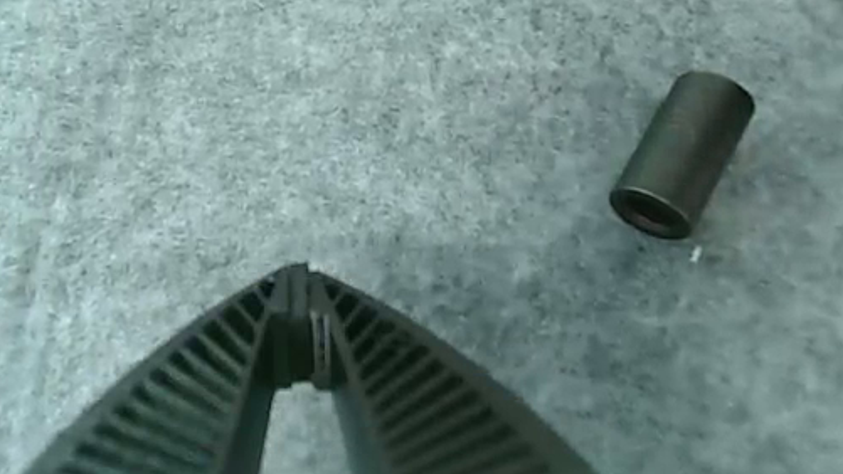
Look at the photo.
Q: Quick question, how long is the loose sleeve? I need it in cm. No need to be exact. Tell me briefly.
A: Estimated 4 cm.
